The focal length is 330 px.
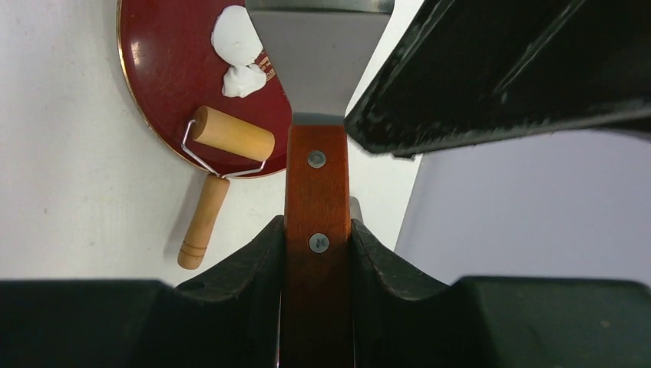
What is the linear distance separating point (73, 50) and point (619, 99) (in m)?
0.375

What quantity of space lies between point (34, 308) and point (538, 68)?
3.62 inches

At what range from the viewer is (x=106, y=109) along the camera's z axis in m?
0.324

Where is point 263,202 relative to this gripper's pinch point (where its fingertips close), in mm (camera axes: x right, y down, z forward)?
(-84, 10, 344)

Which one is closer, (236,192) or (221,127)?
(221,127)

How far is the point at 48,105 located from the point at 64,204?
0.098m

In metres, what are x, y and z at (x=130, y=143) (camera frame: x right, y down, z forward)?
(-0.203, -0.042, 0.349)

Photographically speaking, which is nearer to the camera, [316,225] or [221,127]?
[316,225]

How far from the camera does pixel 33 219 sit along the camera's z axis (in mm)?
317

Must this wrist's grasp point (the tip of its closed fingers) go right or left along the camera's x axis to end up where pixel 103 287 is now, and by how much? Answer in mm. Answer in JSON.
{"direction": "left", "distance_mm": 19}

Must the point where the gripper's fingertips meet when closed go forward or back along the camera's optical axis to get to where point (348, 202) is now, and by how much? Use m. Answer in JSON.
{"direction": "back", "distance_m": 0.030}

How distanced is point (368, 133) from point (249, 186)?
39.3 centimetres

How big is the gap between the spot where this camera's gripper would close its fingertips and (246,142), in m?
0.263

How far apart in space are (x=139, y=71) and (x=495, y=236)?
25.59 inches

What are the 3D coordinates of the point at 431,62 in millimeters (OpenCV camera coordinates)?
(26, -29, 79)

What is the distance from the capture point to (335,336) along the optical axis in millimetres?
105

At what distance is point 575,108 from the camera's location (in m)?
0.070

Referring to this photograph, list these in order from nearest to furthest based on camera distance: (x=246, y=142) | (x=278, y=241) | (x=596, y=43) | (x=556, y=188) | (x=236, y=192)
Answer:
(x=596, y=43), (x=278, y=241), (x=246, y=142), (x=236, y=192), (x=556, y=188)

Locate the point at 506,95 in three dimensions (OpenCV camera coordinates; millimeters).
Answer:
(41, -20, 75)

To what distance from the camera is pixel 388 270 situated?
0.086 metres

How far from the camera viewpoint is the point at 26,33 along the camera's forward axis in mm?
270

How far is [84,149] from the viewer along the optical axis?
32.3cm

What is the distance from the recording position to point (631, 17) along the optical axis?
0.209 feet

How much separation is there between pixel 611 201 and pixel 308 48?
627 millimetres

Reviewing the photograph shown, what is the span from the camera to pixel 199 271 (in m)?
0.462

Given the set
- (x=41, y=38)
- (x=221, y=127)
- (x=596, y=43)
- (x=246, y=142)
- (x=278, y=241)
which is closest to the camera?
(x=596, y=43)

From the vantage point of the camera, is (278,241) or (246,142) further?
(246,142)
